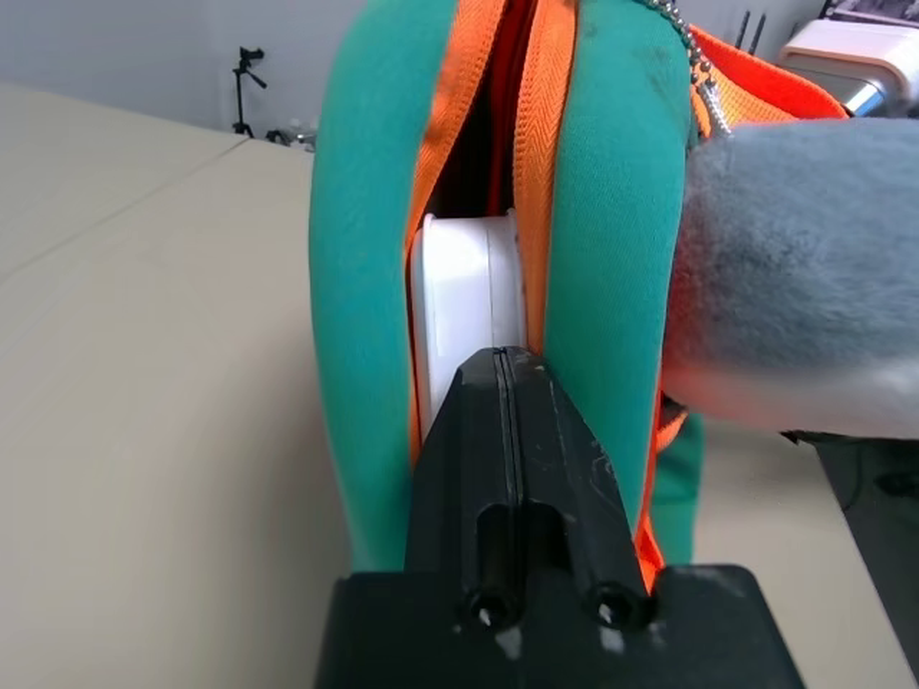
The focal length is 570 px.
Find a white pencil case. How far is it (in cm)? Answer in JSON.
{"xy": [464, 289], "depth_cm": 12.3}
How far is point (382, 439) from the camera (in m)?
0.128
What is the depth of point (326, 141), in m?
0.126
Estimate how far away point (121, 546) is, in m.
0.252
